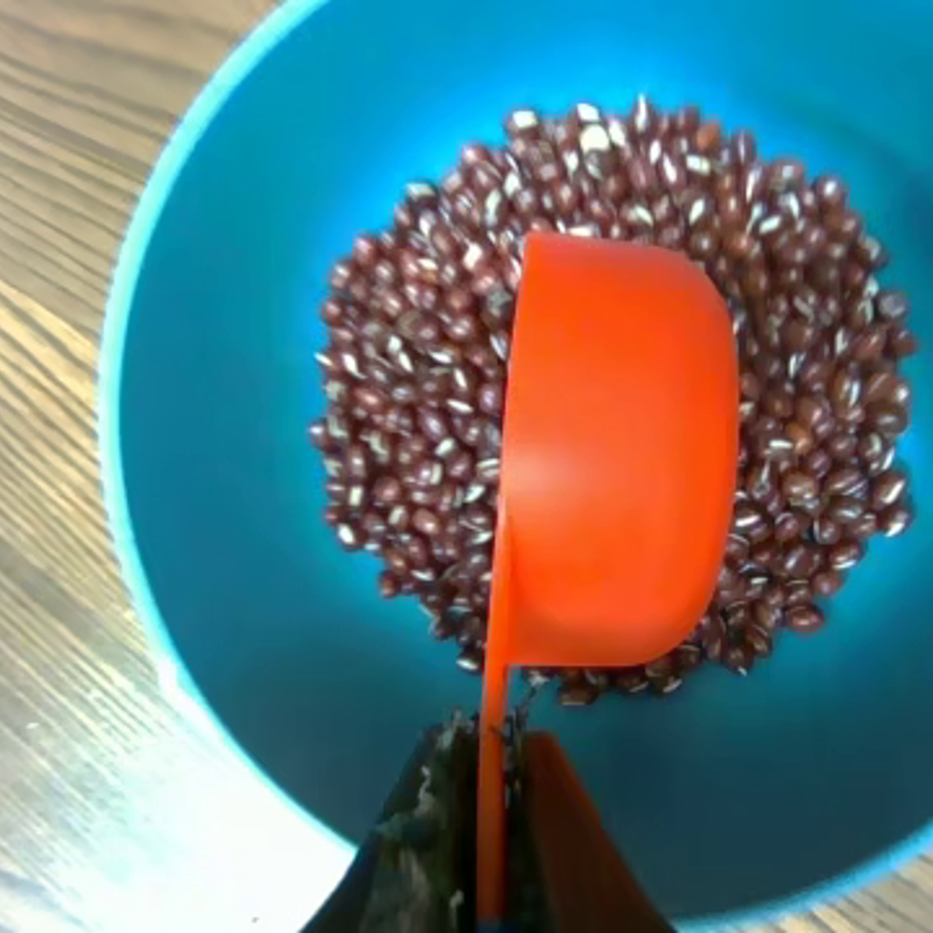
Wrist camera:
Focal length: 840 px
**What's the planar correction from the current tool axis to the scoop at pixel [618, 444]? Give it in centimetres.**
1.2 right, 3.3 up

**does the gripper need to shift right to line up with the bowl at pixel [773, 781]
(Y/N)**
Y

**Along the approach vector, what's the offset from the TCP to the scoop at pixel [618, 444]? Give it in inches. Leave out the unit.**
0.7

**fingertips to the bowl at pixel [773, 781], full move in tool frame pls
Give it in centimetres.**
4.8 right, 4.7 down, 4.5 forward

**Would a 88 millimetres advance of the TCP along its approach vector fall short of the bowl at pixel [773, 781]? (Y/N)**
N

